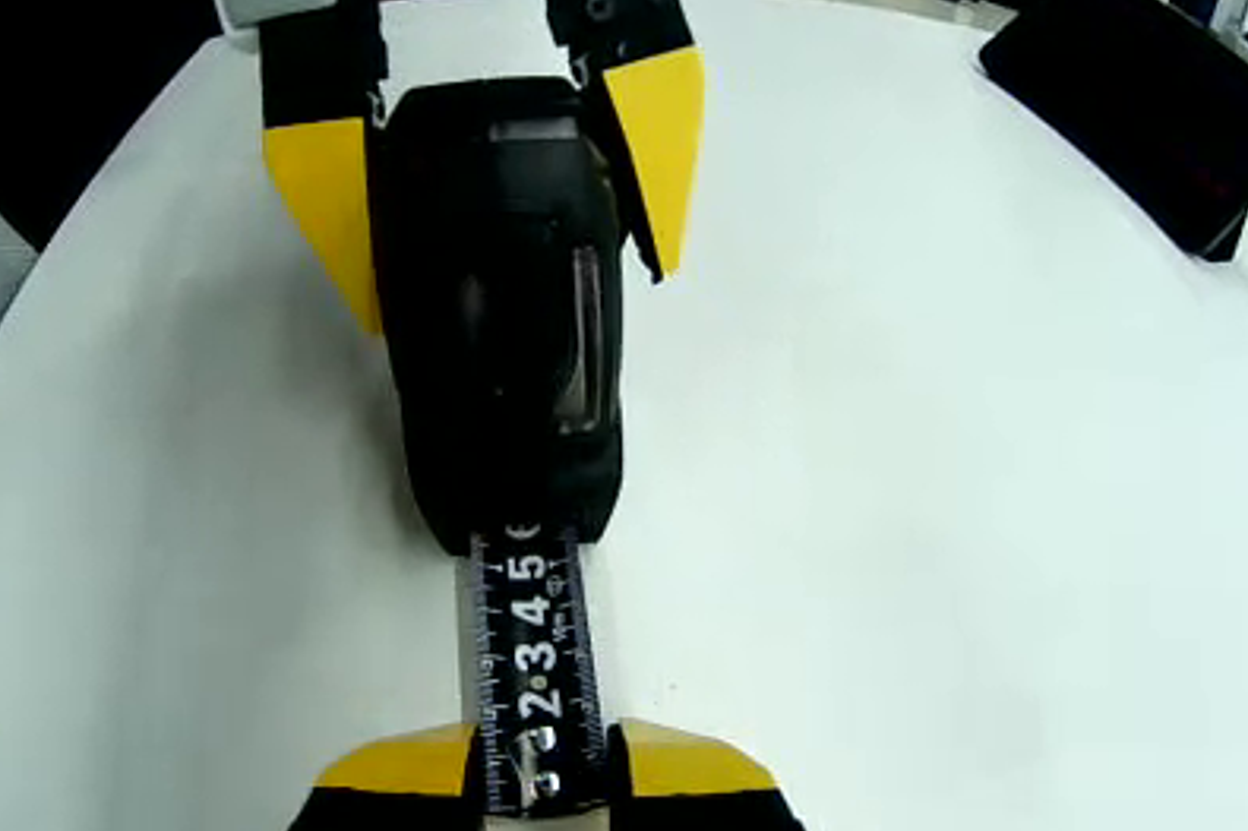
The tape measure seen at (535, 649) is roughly 2.2 cm across.
